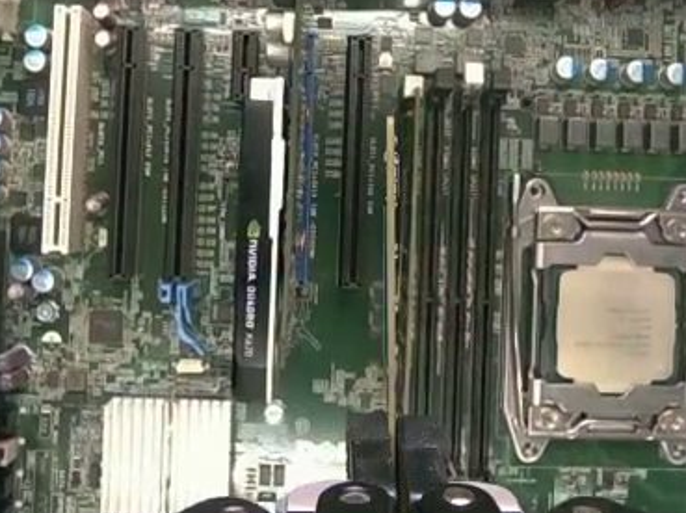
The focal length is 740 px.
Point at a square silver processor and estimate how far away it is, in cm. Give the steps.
Location: (610, 354)
Opposite edges: (609, 209), (609, 439)
Size in the image = 439 - 209 = 230 px
Actual size ~ 8.3 cm
Depth = focal length * actual size / size in the image = 740 * 8.3 / 230 = 26.7 cm
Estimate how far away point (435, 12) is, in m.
0.265
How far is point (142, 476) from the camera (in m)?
0.252
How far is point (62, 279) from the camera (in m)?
0.263
